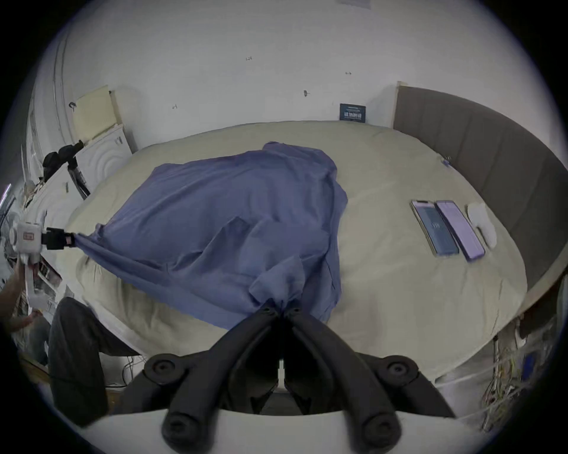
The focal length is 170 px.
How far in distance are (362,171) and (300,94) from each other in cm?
83.2

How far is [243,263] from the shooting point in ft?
0.67

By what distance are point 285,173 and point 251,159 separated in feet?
0.37

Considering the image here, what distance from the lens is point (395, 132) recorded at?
25.69 inches

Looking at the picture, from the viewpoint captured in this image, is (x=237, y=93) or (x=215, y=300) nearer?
(x=215, y=300)

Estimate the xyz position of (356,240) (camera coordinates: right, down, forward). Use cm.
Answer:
(11.5, 2.0, 25.0)

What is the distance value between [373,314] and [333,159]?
40.3cm

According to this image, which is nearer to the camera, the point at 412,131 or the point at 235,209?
the point at 235,209

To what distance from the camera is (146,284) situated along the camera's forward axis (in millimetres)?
179

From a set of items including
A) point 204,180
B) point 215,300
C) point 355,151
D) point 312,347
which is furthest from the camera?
point 355,151

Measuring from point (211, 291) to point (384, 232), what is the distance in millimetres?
277

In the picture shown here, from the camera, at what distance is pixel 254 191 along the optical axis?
303 millimetres

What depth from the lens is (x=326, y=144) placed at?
0.53 m

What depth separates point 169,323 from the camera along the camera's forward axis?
0.541ft

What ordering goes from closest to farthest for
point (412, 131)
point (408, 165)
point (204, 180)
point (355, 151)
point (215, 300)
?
point (215, 300) < point (204, 180) < point (408, 165) < point (355, 151) < point (412, 131)

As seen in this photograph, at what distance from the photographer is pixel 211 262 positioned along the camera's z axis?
20.6 centimetres

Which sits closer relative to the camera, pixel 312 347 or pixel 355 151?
pixel 312 347

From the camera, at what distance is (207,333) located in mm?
160

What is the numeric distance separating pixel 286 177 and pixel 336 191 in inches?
4.01

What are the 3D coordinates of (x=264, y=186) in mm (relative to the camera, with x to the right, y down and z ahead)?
(-37, -79, 312)

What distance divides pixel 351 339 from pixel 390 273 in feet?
0.36

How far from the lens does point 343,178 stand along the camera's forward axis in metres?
0.37

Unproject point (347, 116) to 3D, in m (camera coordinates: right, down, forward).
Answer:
(0.415, -0.728, 0.896)
